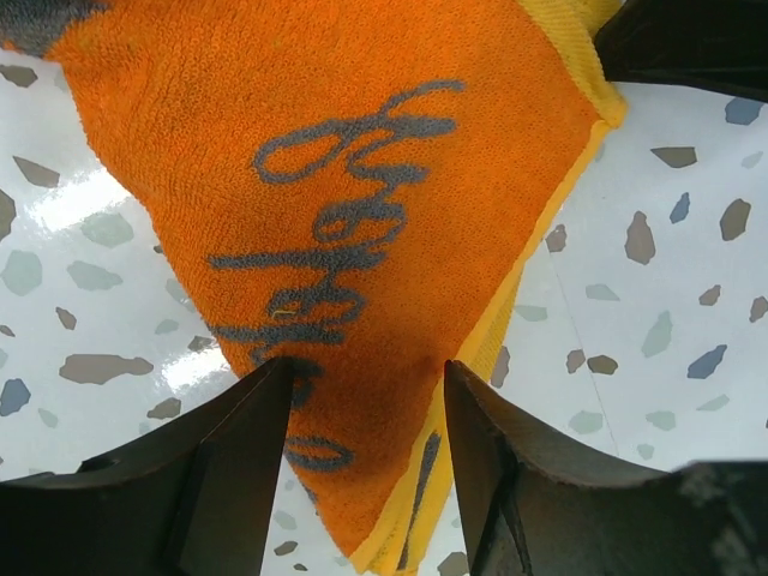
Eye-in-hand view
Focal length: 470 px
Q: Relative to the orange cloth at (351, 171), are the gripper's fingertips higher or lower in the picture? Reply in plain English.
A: In the picture, the gripper's fingertips appear lower than the orange cloth at (351, 171).
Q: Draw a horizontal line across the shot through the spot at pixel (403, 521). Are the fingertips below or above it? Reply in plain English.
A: The fingertips appear above the spot at pixel (403, 521) in the shot.
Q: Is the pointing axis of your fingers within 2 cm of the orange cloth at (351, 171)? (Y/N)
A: N
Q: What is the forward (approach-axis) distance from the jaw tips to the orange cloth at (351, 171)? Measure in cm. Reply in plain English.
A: To be level with the orange cloth at (351, 171), the gripper must still advance 3.4 cm.
